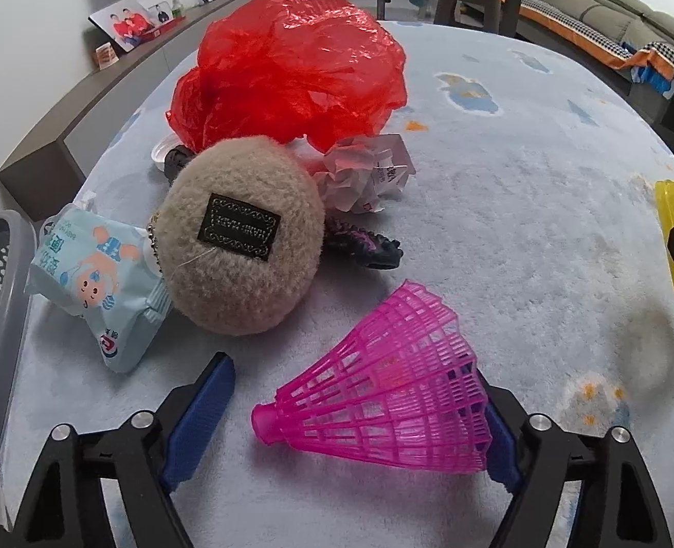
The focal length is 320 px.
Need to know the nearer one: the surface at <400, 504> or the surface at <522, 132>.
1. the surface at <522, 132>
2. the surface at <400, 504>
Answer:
2
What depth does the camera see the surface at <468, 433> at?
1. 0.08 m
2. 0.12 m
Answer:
1
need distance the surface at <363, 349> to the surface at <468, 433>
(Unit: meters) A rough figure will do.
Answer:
0.04 m
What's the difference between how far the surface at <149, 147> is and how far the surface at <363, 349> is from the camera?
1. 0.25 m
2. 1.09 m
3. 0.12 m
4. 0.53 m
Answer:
3
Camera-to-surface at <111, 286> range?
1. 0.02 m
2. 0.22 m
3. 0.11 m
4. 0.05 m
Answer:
3
